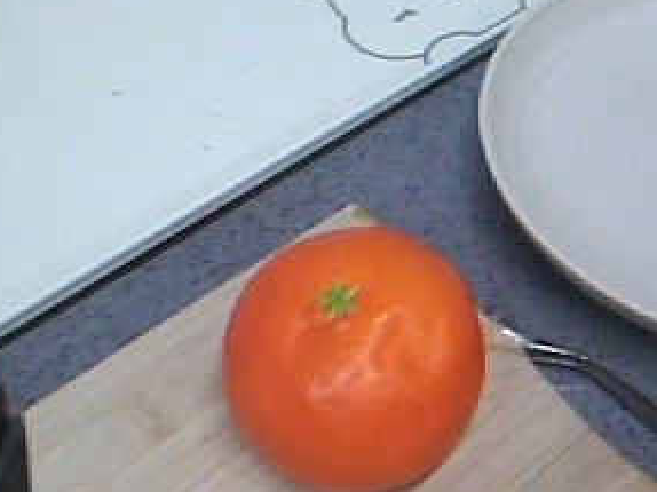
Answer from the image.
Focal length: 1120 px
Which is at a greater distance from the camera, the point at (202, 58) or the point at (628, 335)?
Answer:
point at (202, 58)
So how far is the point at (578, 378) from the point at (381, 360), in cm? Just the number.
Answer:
9.6
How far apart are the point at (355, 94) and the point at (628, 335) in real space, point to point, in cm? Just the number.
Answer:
14.5
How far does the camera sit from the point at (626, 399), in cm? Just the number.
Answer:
34.2
